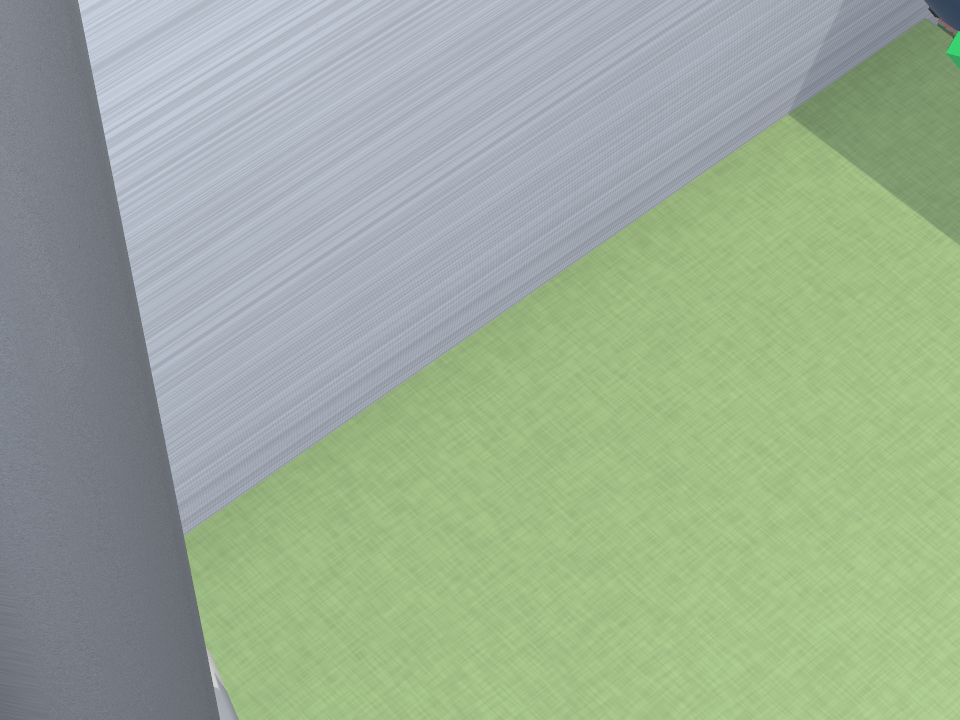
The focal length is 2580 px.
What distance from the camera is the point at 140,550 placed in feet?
2.278

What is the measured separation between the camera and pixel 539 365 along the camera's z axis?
118.5 cm

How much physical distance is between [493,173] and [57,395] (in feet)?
1.695

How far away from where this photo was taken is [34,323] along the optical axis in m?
0.598

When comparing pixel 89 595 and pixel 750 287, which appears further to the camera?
pixel 750 287

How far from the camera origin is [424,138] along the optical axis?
1.064m

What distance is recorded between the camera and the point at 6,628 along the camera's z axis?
0.693m

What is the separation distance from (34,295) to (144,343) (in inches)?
3.06

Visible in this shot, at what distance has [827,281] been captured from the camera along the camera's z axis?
3.991 feet

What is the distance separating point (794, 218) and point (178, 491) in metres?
0.336

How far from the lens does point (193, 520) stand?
44.28 inches

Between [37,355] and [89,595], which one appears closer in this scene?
[37,355]

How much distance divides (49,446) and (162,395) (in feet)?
1.357

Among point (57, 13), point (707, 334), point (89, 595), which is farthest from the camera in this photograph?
point (707, 334)

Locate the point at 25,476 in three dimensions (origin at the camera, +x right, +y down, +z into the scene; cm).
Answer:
(-11.2, 2.9, 63.9)

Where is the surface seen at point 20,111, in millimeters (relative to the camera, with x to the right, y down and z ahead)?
(-98, -53, 549)

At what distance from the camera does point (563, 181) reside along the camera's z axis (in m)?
1.167

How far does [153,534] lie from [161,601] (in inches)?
1.20

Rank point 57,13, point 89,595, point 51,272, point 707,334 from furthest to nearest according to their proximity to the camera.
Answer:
point 707,334 → point 89,595 → point 51,272 → point 57,13

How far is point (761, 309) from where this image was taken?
3.957 feet

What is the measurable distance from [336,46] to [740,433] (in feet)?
0.960

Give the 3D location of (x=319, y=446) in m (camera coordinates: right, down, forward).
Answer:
(-0.072, 0.039, 1.157)

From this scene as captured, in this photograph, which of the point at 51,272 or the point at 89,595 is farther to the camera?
the point at 89,595
